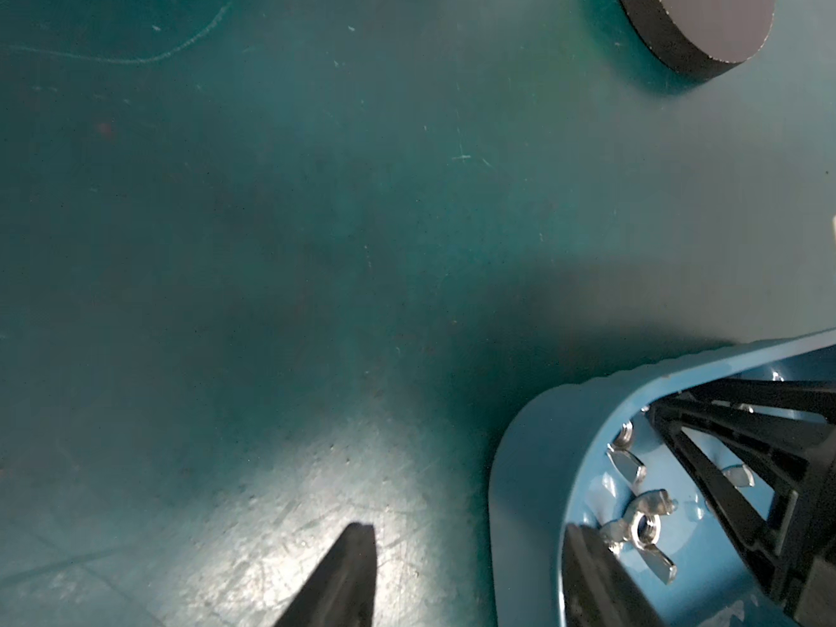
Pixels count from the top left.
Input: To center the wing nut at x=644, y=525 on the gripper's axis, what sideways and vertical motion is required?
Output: 8.2 centimetres right; 9.1 centimetres down
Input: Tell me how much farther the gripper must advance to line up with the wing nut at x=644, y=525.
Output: 7.7 centimetres
